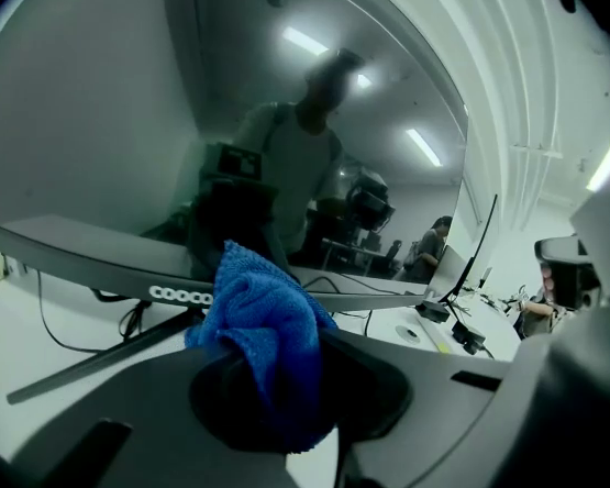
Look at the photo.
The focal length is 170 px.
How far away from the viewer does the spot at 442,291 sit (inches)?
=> 28.7 in
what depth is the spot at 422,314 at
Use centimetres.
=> 37.9 cm
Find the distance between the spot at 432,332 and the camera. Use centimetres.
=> 35.4 cm
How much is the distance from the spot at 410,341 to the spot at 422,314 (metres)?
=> 0.098 m
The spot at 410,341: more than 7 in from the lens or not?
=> yes
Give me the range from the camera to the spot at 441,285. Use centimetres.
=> 66.9 cm
